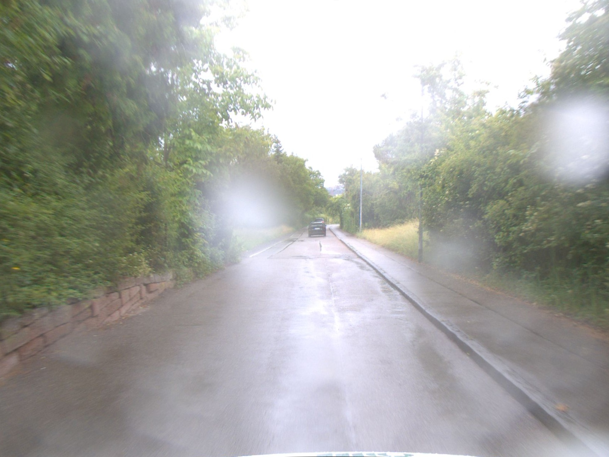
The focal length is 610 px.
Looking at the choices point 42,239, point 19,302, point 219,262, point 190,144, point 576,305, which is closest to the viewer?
point 19,302

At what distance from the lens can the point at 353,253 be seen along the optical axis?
29.7m

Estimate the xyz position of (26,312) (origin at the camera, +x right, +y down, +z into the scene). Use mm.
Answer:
(-2870, 831, 6501)

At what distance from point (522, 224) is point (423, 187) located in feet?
24.3

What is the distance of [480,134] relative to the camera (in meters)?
13.3

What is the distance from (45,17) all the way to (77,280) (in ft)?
12.1

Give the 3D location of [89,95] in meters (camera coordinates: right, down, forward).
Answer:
(-2.96, -1.74, 8.61)

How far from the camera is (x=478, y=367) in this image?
6585 mm

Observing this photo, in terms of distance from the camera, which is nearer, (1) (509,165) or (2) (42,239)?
(2) (42,239)

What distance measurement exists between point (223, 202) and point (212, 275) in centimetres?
412

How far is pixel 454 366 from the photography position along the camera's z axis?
264 inches

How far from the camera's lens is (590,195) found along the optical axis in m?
7.66

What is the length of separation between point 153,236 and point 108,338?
4.15 metres

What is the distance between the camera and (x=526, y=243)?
11.0m

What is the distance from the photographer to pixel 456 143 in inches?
623

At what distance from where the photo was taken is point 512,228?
35.6 feet

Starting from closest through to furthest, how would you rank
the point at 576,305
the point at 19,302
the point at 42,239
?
1. the point at 19,302
2. the point at 42,239
3. the point at 576,305

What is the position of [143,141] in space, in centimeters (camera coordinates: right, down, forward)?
(-273, -142, 1060)

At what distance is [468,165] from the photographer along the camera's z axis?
42.7 feet

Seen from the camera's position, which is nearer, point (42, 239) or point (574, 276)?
point (42, 239)

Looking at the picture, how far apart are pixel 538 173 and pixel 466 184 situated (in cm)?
419

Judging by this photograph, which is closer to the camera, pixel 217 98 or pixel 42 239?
pixel 42 239

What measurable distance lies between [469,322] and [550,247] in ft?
8.76
